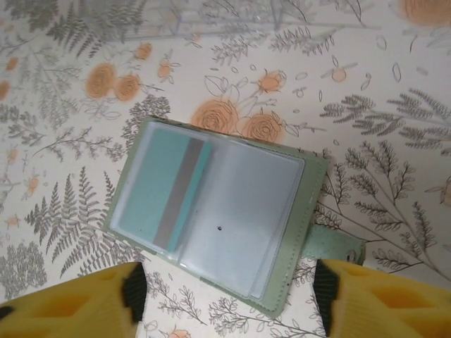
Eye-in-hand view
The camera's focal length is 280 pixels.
**Determine how far the end effector tips are from the open card holder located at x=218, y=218. Answer in inches. Round it. Reply in plain English.**
About 4 inches.

**Identify whether the teal card is left or right of the gripper in the image. Reply in plain English.**
Should be left.

**Along the approach direction, how far must the gripper still advance to reach the teal card? Answer in inches. Round it. Reply in plain English.**
5 inches or so.

